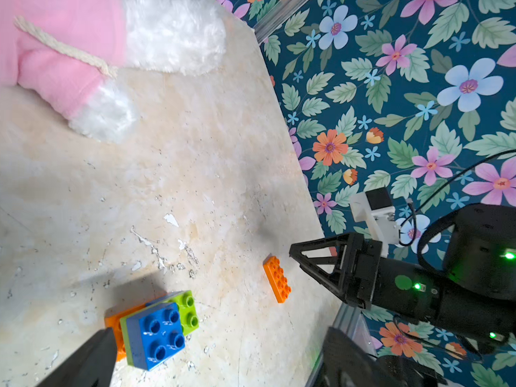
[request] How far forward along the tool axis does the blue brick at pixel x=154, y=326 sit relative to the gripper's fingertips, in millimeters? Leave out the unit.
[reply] 47
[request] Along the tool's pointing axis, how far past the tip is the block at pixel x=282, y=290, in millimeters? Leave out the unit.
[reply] 224
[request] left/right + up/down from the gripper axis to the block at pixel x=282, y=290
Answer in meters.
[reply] 0.10 right and 0.20 down
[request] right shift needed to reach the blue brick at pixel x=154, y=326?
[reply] no
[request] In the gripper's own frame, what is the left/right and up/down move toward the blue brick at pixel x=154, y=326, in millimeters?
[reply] 47 left and 52 down
